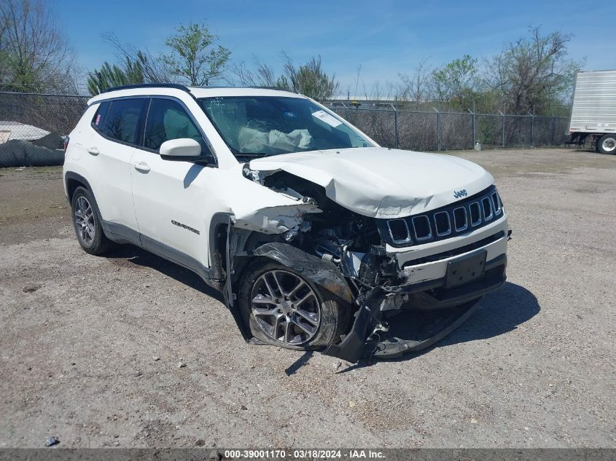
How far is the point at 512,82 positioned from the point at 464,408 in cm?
3539

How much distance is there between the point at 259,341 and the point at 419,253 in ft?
4.67

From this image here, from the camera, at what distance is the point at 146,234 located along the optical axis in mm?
5051

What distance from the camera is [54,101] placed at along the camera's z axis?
1602cm

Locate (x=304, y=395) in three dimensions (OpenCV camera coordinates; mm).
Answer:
(-24, 1070, 3408)

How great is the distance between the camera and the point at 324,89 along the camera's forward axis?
21.0 meters

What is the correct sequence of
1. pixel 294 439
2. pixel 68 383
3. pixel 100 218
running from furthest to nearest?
pixel 100 218, pixel 68 383, pixel 294 439

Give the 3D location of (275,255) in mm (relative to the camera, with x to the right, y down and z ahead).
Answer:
(-225, 174, 3678)

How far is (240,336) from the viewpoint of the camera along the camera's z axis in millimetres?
4266

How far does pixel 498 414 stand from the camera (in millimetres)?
3213

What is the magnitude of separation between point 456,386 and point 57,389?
2635 mm

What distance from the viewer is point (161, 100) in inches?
199

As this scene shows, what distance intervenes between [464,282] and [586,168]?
1701 centimetres

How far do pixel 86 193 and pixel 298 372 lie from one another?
366 centimetres

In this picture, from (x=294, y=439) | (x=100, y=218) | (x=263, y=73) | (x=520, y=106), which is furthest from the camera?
(x=520, y=106)

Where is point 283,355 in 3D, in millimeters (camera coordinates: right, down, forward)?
(-180, 931, 3920)

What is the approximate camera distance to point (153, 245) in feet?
16.4

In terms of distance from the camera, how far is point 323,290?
363cm

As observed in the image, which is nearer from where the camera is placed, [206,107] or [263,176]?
[263,176]

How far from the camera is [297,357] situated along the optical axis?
3871 millimetres

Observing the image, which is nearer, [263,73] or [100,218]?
[100,218]

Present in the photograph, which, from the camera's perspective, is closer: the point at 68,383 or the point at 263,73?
the point at 68,383

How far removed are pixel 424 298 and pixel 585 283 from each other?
9.27 feet
